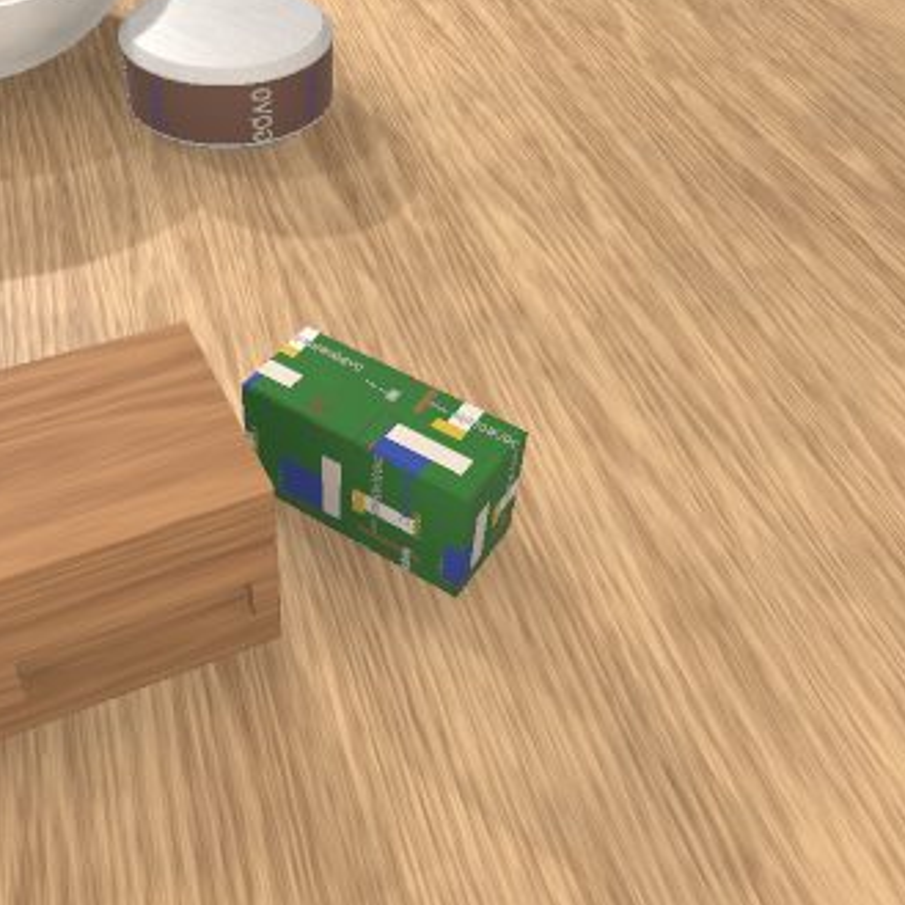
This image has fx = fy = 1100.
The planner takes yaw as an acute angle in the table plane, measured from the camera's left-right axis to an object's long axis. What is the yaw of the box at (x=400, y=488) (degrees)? 31 degrees
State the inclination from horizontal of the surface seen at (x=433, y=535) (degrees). 90 degrees
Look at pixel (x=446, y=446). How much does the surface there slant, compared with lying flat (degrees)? 0 degrees
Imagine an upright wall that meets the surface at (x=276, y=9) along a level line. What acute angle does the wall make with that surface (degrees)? 90 degrees
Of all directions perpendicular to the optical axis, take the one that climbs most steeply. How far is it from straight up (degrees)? 47 degrees
